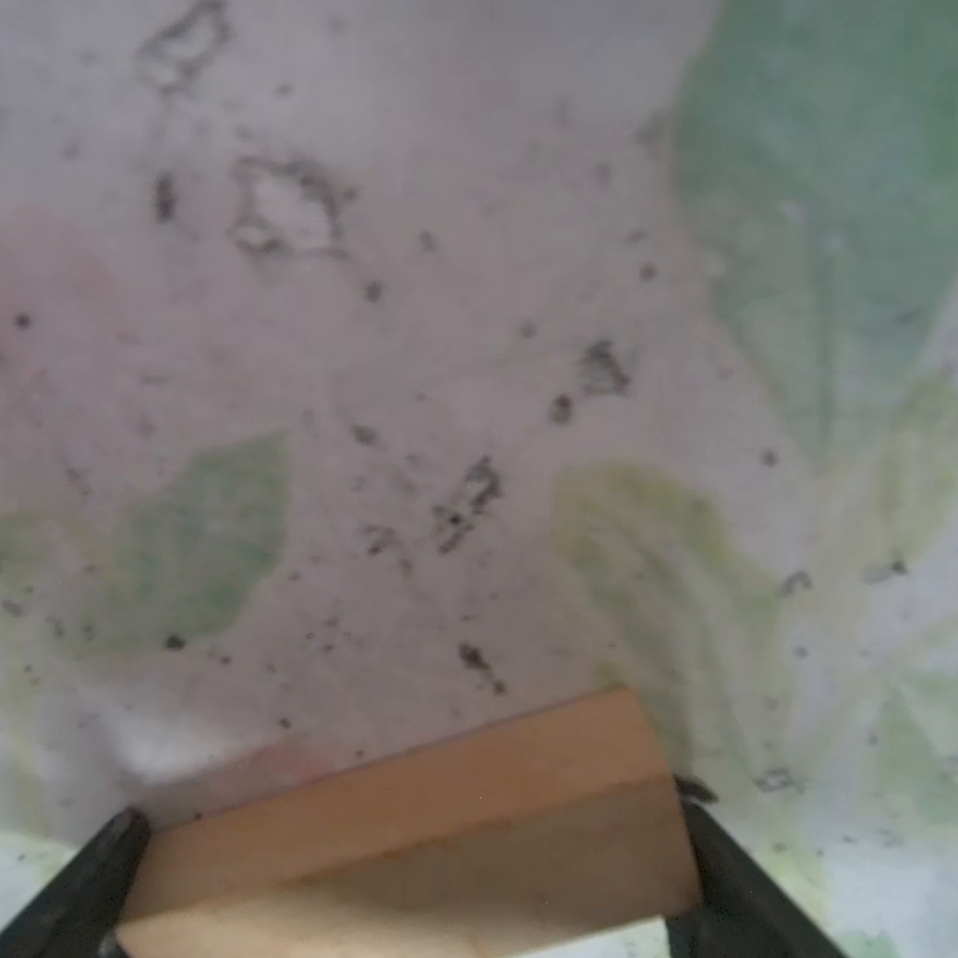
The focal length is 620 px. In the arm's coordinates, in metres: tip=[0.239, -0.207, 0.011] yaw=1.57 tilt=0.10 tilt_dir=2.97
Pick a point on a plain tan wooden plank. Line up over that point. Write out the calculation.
Plain tan wooden plank: pixel (408, 873)
Going straight down, the gripper lands at: (404, 854)
Error right in the picture ≈ 0.001 m
Error up in the picture ≈ 0.011 m (measured in the arm's xy plane; from this camera angle, the point appears below the landing spot)
Picture right, in the arm's axes = (cos(yaw), sin(yaw)) = (cos(1.57), sin(1.57)) = (0.001, 1.000)
Picture up, in the arm's axes = (-sin(yaw), cos(yaw)) = (-1.000, 0.001)
Move = error right × picture right + error up × picture up = 0.001 × (0.001, 1.000) + 0.011 × (-1.000, 0.001) = (-0.011, 0.001) m
New position = tip + move = (0.239, -0.207) + (-0.011, 0.001) = (0.228, -0.206) m
Distance to move = √((-0.011)² + 0.001²) = 0.011 m
Lined up already (within 0.02 m)? 0.011 < 0.02, so yes
